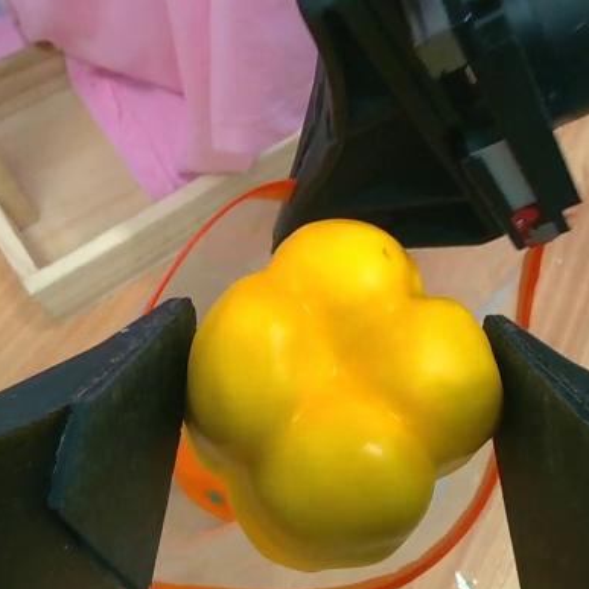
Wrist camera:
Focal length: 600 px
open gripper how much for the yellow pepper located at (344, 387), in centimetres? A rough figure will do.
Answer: 6 centimetres
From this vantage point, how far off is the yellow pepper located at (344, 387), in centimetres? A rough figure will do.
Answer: 11 centimetres
